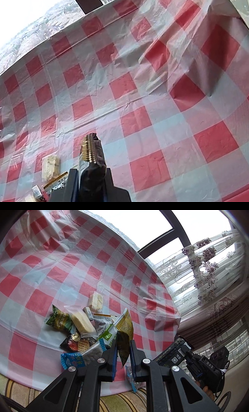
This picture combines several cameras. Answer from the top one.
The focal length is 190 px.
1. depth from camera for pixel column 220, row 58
269 millimetres
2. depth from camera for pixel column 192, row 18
290 millimetres
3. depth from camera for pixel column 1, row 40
671 millimetres
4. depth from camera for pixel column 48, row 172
325 millimetres
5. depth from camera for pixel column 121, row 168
289 millimetres
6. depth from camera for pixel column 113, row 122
374 millimetres
